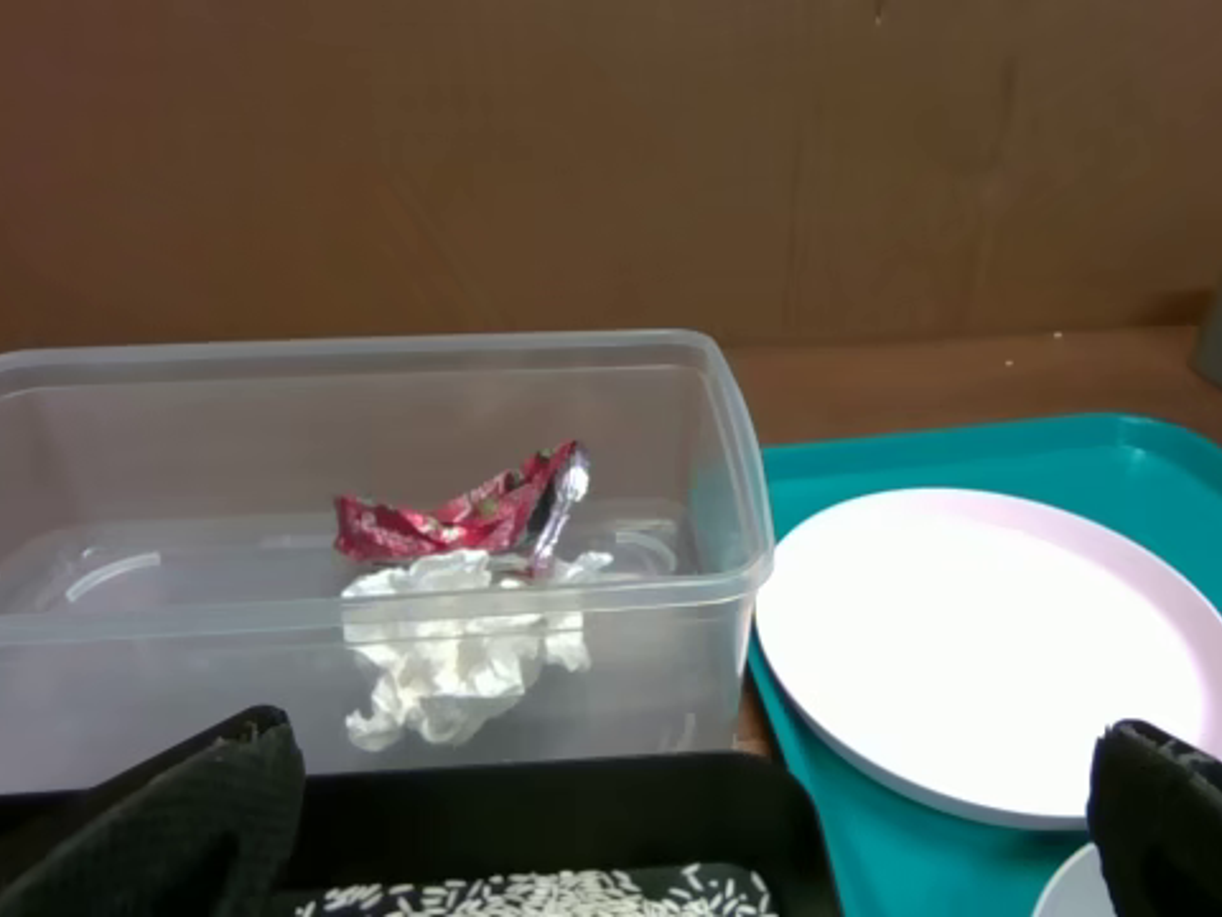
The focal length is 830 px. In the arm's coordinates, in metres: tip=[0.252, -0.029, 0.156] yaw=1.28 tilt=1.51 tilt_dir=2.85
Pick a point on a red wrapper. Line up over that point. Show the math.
Red wrapper: pixel (484, 520)
Where the gripper would land: below the image
Error right in the image ≈ -0.085 m
Error up in the image ≈ 0.214 m
Image right, in the arm's axes = (cos(yaw), sin(yaw)) = (cos(1.28), sin(1.28)) = (0.287, 0.958)
Image up, in the arm's axes = (-sin(yaw), cos(yaw)) = (-0.958, 0.287)
Move = error right · image right + error up · image up = -0.085 · (0.287, 0.958) + 0.214 · (-0.958, 0.287) = (-0.229, -0.020) m
Target = tip + move = (0.252, -0.029) + (-0.229, -0.020) = (0.023, -0.049) m
Distance to move = √((-0.229)² + (-0.020)²) = 0.230 m
Lined up before the move (within 0.02 m)? 0.230 ≥ 0.02, so no
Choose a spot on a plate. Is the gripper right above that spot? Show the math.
Plate: pixel (978, 627)
Where the gripper would land: below the image
Error right in the image ≈ 0.121 m
Error up in the image ≈ 0.200 m
Image right, in the arm's axes = (cos(yaw), sin(yaw)) = (cos(1.28), sin(1.28)) = (0.287, 0.958)
Image up, in the arm's axes = (-sin(yaw), cos(yaw)) = (-0.958, 0.287)
Move = error right · image right + error up · image up = 0.121 · (0.287, 0.958) + 0.200 · (-0.958, 0.287) = (-0.157, 0.173) m
Target = tip + move = (0.252, -0.029) + (-0.157, 0.173) = (0.095, 0.144) m
Distance to move = √((-0.157)² + 0.173²) = 0.234 m
Lined up (within 0.02 m)? 0.234 ≥ 0.02, so no
